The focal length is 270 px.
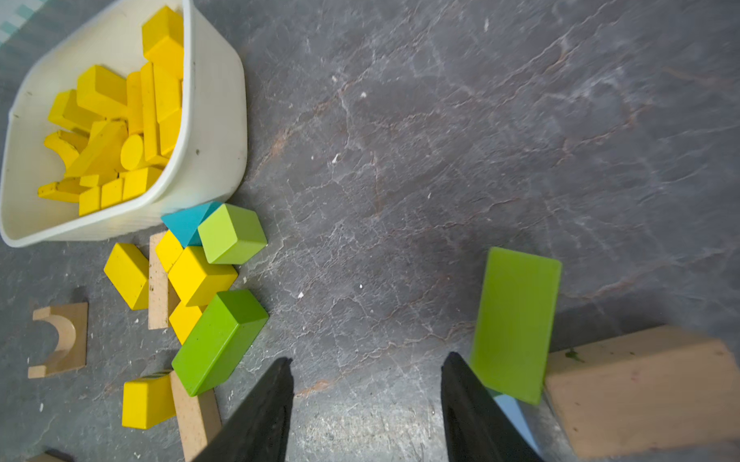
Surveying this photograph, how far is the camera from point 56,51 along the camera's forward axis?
0.242 meters

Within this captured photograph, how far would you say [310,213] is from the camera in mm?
200

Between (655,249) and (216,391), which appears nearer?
(655,249)

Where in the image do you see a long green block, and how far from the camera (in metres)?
[218, 339], 0.180 metres

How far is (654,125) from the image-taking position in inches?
5.44

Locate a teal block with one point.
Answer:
[187,224]

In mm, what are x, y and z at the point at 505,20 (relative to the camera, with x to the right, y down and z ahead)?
(84, -122, 168)

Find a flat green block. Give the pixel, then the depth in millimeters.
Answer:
(516, 321), 124 millimeters

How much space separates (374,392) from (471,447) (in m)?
0.104

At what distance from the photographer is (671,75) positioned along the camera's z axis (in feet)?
0.452

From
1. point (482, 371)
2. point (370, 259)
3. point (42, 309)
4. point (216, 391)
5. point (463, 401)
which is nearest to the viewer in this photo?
point (463, 401)

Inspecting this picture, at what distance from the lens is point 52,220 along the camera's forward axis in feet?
0.853

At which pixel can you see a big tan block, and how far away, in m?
(650,392), 0.106 m

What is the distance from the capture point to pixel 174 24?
0.207 metres

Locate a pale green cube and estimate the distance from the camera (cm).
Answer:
(232, 234), 18.4 cm

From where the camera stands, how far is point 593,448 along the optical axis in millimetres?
111

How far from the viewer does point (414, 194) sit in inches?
6.91

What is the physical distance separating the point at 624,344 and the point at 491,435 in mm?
100

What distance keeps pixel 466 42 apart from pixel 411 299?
0.516 ft

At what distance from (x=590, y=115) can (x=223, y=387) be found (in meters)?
0.294

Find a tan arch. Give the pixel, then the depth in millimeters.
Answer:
[64, 341], 273 millimeters

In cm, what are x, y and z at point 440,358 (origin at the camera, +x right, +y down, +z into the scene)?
(4.0, 6.8, 16.0)

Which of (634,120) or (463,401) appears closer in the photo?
(463,401)
